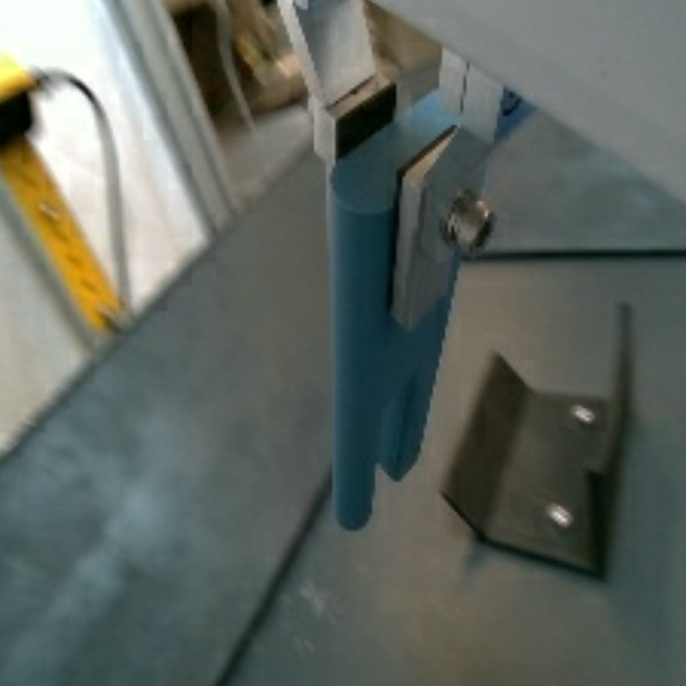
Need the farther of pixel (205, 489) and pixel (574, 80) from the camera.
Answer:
pixel (205, 489)
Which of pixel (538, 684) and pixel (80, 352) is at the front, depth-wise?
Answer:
pixel (538, 684)
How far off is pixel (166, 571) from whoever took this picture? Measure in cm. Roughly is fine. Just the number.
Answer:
35
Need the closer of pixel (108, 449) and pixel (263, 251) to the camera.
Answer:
pixel (108, 449)
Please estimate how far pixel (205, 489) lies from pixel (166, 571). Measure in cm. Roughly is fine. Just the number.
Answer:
6
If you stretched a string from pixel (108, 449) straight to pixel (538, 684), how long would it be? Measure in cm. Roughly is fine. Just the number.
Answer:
33
